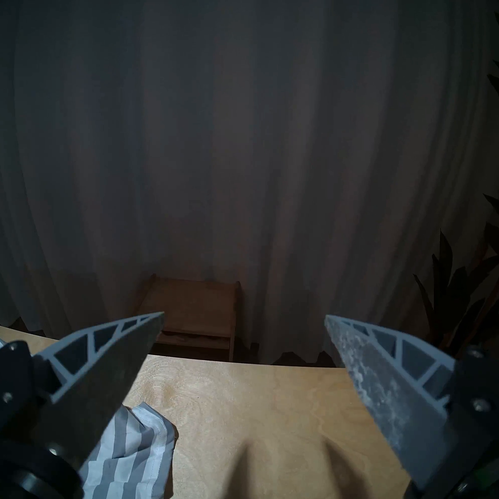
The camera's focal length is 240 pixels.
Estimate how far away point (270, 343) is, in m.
1.157
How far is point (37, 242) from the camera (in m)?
0.903
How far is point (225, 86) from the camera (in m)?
0.665
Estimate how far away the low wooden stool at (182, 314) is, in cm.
92.6
